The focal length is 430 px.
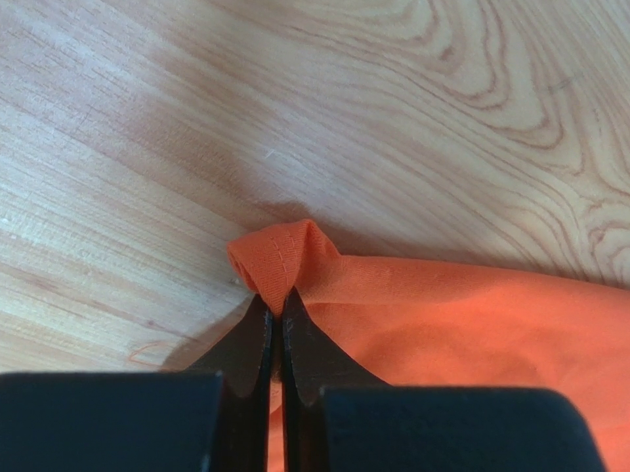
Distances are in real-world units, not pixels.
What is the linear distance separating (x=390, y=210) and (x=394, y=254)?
1.9 centimetres

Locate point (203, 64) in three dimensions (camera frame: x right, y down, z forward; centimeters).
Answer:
(-2.9, -4.5, 11.0)

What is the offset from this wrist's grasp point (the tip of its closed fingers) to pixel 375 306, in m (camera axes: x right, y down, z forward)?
(0.035, 0.006, 0.014)

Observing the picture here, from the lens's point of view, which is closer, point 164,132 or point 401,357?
point 164,132

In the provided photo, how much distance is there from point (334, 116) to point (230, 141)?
32mm

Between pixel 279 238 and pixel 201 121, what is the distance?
0.042 m

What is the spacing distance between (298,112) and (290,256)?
0.043 m

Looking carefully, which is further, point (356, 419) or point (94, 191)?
point (94, 191)

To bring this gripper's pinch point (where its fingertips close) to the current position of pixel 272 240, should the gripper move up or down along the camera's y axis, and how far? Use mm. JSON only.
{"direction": "up", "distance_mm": 19}

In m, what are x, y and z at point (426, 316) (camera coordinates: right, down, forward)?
(0.043, 0.032, 0.172)

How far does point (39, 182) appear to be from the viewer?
11.2 cm

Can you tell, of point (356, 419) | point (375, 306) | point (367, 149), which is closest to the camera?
point (356, 419)

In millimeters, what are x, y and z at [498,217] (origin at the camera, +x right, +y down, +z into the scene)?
(68, -7, 164)

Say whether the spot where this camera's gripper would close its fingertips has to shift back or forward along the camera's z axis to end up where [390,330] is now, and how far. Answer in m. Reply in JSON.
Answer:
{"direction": "forward", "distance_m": 0.023}

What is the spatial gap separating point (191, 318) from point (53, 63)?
89 mm

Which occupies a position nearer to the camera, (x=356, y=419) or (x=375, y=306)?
(x=356, y=419)

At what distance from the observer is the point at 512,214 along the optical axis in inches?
6.51

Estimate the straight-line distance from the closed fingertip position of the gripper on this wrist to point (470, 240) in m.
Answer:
0.076

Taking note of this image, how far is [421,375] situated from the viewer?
0.187 meters

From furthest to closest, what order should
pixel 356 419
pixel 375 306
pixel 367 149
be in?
pixel 375 306
pixel 367 149
pixel 356 419

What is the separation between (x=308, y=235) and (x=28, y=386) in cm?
11.0

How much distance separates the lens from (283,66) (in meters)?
0.116

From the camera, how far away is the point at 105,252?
0.128 m

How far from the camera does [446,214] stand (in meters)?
0.157

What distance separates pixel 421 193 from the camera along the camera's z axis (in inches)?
5.88

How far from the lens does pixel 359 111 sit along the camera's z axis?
0.129 metres

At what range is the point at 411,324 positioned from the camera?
0.173 m
